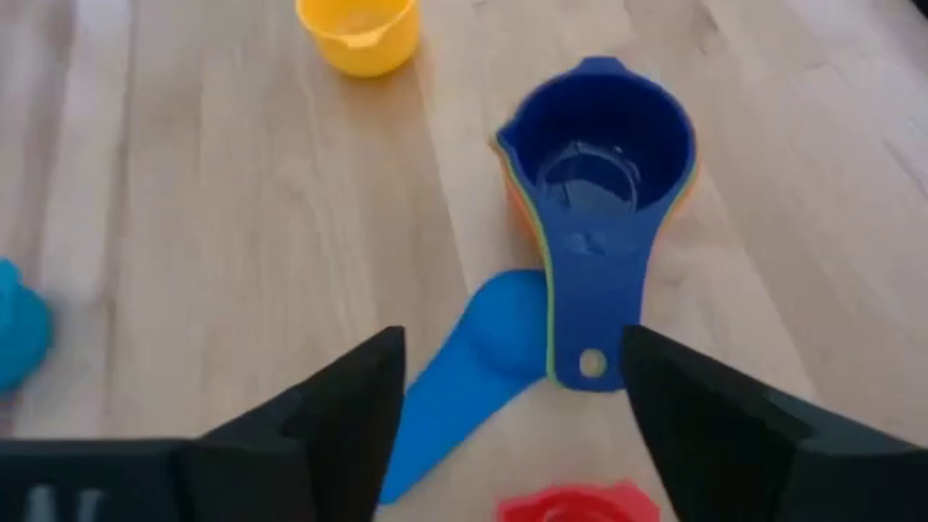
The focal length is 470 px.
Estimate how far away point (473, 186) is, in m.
0.260
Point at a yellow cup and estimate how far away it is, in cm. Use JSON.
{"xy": [371, 35], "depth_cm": 25.5}
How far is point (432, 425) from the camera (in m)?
0.207
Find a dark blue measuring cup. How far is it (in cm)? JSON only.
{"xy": [598, 138], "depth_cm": 22.8}
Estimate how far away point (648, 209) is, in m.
0.175
